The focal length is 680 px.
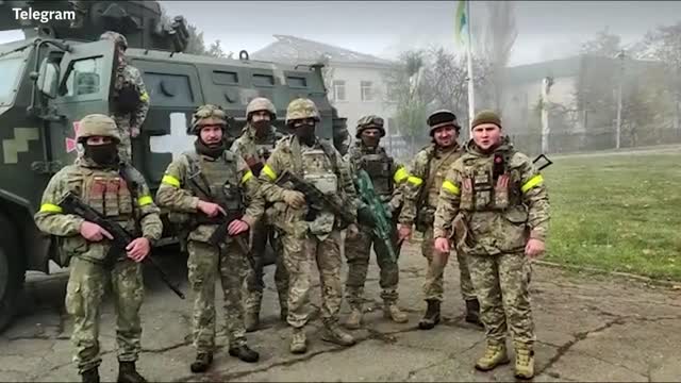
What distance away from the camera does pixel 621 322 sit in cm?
518

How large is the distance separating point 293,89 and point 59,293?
3462 mm

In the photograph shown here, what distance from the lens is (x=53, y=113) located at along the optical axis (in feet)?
18.6

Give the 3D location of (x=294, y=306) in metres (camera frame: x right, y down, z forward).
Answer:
(-0.31, 0.76, 4.53)

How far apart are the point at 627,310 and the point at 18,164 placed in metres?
5.03

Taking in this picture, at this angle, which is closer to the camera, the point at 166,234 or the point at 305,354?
the point at 305,354

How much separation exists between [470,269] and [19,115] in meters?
3.79

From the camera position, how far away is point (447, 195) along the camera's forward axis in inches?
168

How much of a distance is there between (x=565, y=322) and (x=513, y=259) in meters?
1.46

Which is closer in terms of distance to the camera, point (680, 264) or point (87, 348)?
point (87, 348)

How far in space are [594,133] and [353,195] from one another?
9.83 metres

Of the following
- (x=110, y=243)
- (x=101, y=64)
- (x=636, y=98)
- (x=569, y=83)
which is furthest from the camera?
(x=569, y=83)

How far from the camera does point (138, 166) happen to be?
20.3ft

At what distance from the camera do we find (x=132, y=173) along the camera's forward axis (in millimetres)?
4020

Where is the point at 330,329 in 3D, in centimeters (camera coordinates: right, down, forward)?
(-7, 95, 472)

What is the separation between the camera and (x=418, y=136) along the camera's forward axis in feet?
96.3

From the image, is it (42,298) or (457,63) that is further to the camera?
(457,63)

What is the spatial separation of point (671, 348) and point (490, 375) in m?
1.40

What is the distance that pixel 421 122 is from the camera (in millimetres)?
29094

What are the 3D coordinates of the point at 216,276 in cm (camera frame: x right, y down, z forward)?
(-79, 54, 434)

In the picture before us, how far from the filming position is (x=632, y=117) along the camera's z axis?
10.1 m

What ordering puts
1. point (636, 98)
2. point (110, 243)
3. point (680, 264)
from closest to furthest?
point (110, 243), point (680, 264), point (636, 98)

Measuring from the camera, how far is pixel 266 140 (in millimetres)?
5457
